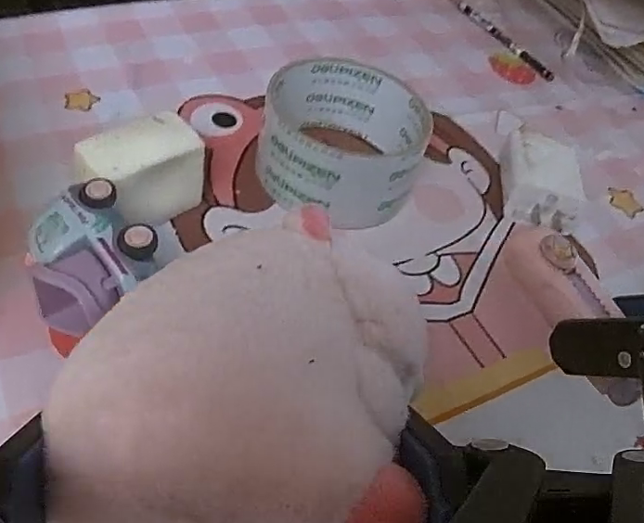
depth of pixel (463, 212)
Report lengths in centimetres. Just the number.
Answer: 35.8
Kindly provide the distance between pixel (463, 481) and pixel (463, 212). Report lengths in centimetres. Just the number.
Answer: 26.4
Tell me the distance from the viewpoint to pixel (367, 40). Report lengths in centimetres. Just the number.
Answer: 46.1
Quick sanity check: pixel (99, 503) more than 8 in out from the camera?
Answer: No
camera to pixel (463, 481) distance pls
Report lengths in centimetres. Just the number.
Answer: 10.6
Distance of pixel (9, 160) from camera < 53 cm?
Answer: Yes
